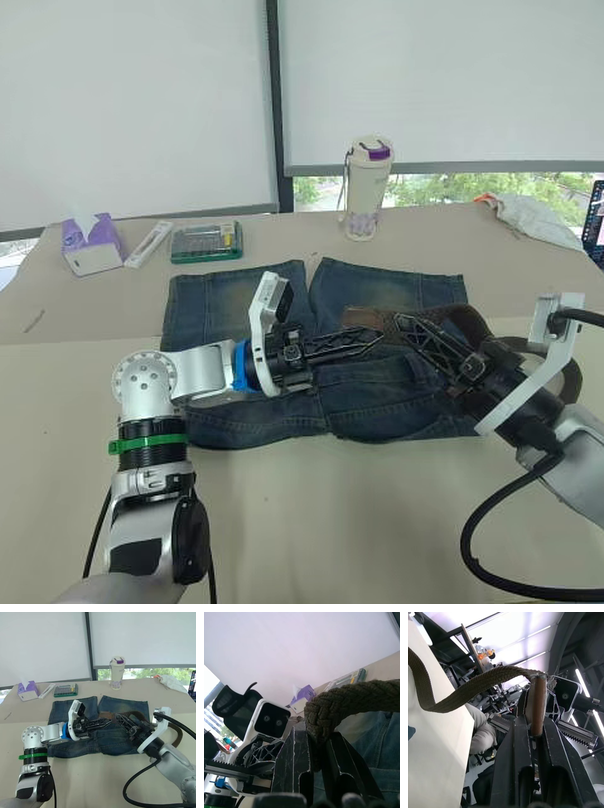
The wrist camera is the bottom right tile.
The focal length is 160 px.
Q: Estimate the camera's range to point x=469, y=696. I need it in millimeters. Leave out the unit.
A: 185
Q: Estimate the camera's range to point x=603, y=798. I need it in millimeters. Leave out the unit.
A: 258
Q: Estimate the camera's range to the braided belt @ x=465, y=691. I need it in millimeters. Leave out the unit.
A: 180
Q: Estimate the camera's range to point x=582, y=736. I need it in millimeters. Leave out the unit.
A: 196
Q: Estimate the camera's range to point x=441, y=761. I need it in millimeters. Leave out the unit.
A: 323
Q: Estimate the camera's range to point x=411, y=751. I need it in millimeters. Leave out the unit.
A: 257
